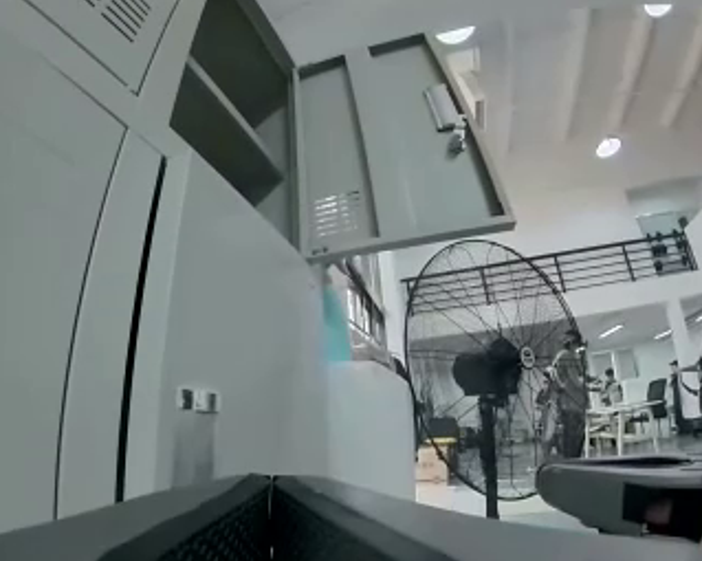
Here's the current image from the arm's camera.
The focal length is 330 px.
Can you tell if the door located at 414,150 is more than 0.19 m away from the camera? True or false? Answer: true
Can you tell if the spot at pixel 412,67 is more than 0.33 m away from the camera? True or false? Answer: true
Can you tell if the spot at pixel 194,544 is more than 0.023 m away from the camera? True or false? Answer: true
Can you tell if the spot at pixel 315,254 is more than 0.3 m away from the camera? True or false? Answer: true
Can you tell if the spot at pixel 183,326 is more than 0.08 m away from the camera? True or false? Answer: true
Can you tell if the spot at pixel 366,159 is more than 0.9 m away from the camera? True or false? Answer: false
